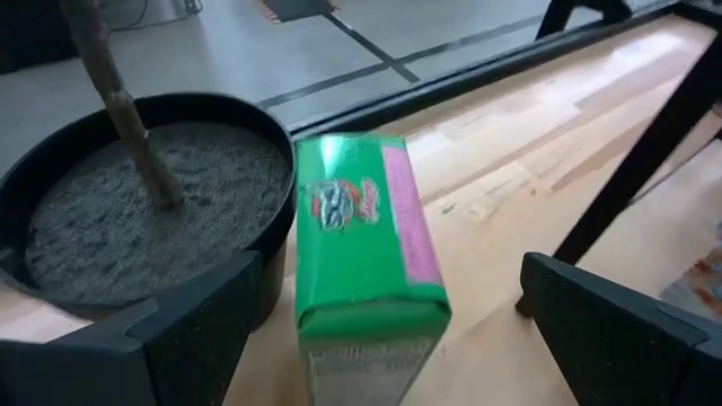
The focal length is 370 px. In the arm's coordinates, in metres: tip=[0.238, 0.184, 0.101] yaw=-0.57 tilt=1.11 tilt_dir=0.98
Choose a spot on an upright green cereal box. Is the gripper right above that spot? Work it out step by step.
Upright green cereal box: at (363, 243)
Going straight down, the gripper lands at: (397, 270)
Offset right in the picture ≈ -0.010 m
Offset up in the picture ≈ -0.001 m
Picture right, in the arm's axes = (cos(yaw), sin(yaw)) = (cos(-0.57), sin(-0.57)) = (0.842, -0.540)
Picture up, in the arm's axes = (-sin(yaw), cos(yaw)) = (0.540, 0.842)
Move = offset right * picture right + offset up * picture up = -0.010 * (0.842, -0.540) + (-0.001) * (0.540, 0.842) = (-0.009, 0.005) m
Target = tip + move = (0.238, 0.184) + (-0.009, 0.005) = (0.229, 0.189) m
Length of the move = sqrt((-0.009)^2 + 0.005^2) = 0.010 m
Lined up (within 0.02 m)? 0.010 < 0.02, so yes
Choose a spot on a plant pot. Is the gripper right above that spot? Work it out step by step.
Plant pot: at (135, 192)
Going straight down, the gripper lands at: (397, 270)
Offset right in the picture ≈ -0.115 m
Offset up in the picture ≈ 0.058 m
Picture right, in the arm's axes = (cos(yaw), sin(yaw)) = (cos(-0.57), sin(-0.57)) = (0.842, -0.540)
Picture up, in the arm's axes = (-sin(yaw), cos(yaw)) = (0.540, 0.842)
Move = offset right * picture right + offset up * picture up = -0.115 * (0.842, -0.540) + 0.058 * (0.540, 0.842) = (-0.066, 0.111) m
Target = tip + move = (0.238, 0.184) + (-0.066, 0.111) = (0.172, 0.295) m
Length of the move = sqrt((-0.066)^2 + 0.111^2) = 0.129 m
Lined up (within 0.02 m)? 0.129 >= 0.02, so no
